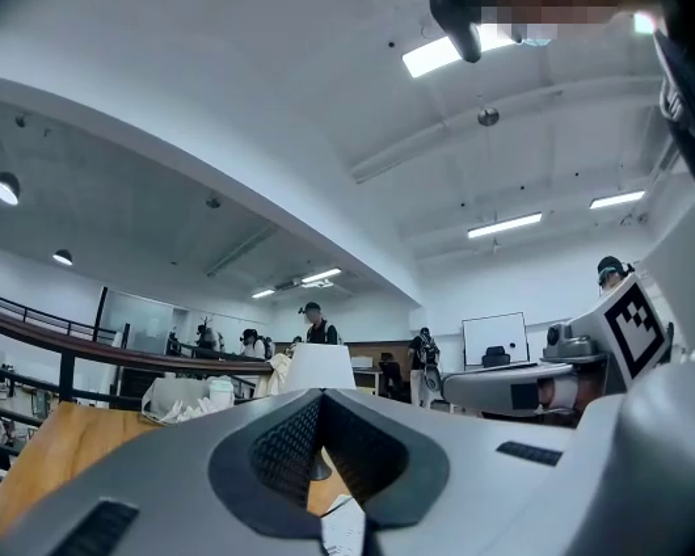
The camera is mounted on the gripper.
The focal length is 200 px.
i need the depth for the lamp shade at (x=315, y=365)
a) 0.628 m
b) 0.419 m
b
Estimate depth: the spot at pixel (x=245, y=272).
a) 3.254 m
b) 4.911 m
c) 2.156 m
b
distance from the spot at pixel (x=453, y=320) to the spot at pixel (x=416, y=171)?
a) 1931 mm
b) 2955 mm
b
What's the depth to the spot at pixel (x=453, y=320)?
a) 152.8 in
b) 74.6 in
a
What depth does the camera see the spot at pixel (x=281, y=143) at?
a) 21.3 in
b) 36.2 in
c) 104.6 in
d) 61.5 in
d
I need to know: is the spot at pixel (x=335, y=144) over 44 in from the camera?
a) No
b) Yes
b
